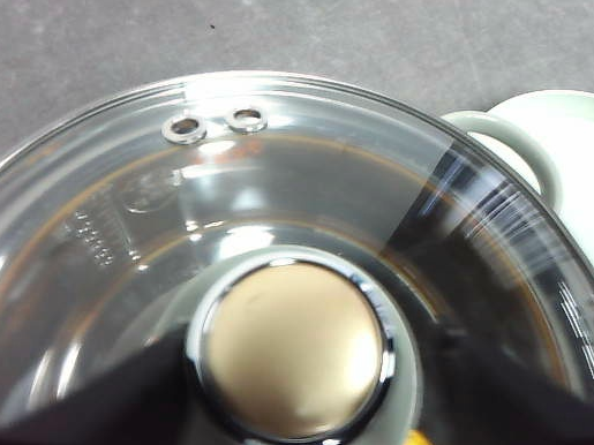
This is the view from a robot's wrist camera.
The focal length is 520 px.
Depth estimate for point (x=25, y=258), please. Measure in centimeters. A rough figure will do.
20 cm.
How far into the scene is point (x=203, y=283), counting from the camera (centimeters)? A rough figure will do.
20 cm.
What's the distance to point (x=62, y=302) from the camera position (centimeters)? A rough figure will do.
21 cm.
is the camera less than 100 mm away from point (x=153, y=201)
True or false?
False.
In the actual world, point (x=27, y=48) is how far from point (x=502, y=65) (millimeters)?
362 mm.
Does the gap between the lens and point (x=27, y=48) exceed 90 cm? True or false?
False.
